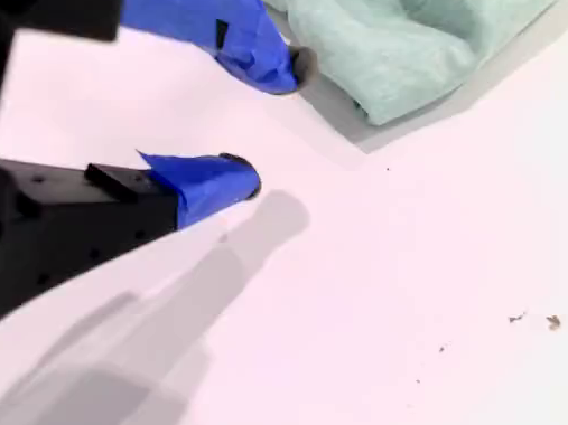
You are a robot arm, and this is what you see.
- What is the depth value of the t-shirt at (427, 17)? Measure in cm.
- 11.9 cm
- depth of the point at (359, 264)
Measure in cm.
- 10.5 cm
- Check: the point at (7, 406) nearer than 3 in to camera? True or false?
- false
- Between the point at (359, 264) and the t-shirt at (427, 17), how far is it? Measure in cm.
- 7.0 cm
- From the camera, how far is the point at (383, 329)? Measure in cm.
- 9.5 cm
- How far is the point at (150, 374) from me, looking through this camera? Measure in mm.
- 107 mm
